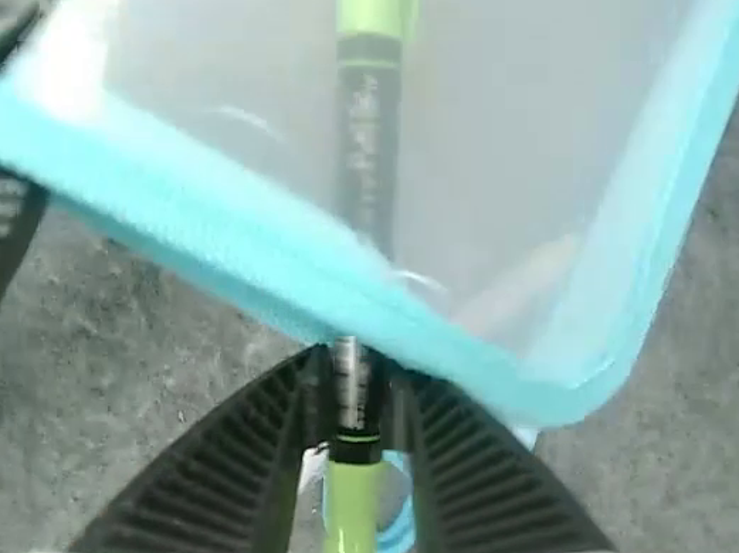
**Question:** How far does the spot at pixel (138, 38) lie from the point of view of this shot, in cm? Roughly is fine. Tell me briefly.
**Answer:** 11 centimeters or so.

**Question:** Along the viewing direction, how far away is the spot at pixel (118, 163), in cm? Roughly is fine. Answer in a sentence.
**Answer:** It's about 11 centimeters away.

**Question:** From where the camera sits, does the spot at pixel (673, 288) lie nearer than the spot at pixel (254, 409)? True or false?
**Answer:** false

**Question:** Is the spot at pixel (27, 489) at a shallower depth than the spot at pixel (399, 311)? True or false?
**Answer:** false

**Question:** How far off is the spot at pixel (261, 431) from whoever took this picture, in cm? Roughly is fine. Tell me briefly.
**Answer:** Around 11 centimeters.

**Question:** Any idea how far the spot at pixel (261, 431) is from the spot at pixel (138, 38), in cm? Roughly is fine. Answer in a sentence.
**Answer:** That's roughly 7 centimeters.

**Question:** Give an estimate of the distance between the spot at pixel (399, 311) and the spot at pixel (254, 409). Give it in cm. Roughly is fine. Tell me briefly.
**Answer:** Somewhere around 3 centimeters.

